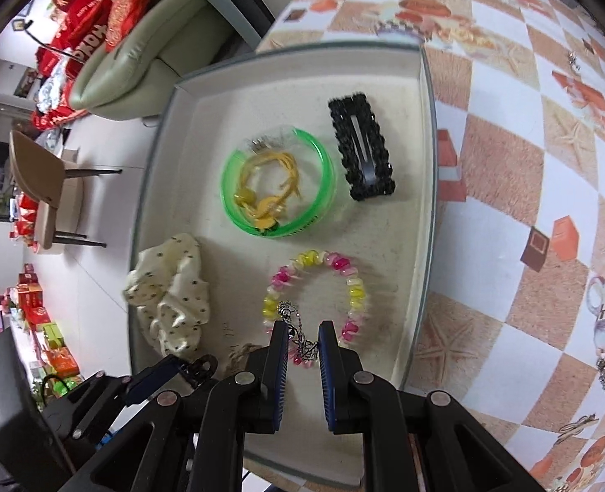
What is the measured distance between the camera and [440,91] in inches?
5.47

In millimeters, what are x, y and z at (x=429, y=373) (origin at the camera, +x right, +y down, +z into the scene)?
(80, 78, 130)

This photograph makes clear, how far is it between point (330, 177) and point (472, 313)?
0.119 m

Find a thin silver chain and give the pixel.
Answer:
[294,327]

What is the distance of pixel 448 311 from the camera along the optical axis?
13.1 centimetres

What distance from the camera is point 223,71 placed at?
0.167 metres

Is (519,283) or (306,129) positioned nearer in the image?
(519,283)

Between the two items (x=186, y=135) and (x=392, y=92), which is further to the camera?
(x=186, y=135)

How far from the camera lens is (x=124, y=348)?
108.5cm

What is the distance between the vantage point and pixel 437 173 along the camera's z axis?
0.108 meters

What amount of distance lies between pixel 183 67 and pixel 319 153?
856 mm

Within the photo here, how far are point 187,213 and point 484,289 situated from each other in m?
0.222

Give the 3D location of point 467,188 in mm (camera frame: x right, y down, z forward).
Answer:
(102, -38, 132)

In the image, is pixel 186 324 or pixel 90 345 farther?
pixel 90 345

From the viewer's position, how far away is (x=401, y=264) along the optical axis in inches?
5.50

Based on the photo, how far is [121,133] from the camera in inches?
48.08

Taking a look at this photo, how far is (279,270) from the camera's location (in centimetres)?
16.0

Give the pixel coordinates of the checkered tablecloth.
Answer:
(515, 170)

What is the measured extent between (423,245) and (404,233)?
0.065ft
